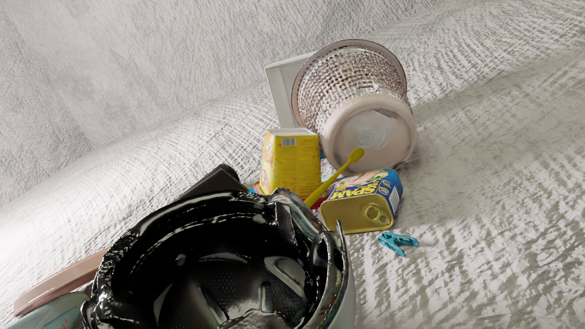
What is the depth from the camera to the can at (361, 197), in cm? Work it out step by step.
Edge pixels: (321, 203), (399, 203)
True span across the line of sight ≈ 11.1 cm
Span in the image = 399 - 321 = 78 px
Focal length ≈ 420 px
Depth = focal length × true span / span in the image = 420 × 11.1 / 78 = 59.8 cm
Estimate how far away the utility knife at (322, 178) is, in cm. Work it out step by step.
Edge pixels: (252, 186), (340, 178)
True span across the line of sight ≈ 17.3 cm
Span in the image = √((340 - 252)² + (186 - 178)²) = 88 px
Depth = focal length × true span / span in the image = 420 × 17.3 / 88 = 82.6 cm
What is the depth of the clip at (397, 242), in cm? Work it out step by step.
Edge pixels: (379, 235), (417, 246)
True span across the line of sight ≈ 4.8 cm
Span in the image = √((417 - 379)² + (246 - 235)²) = 40 px
Depth = focal length × true span / span in the image = 420 × 4.8 / 40 = 50.4 cm
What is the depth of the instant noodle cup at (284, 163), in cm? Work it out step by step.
Edge pixels: (302, 127), (302, 198)
True span across the line of sight ≈ 12.0 cm
Span in the image = 198 - 127 = 71 px
Depth = focal length × true span / span in the image = 420 × 12.0 / 71 = 71.0 cm
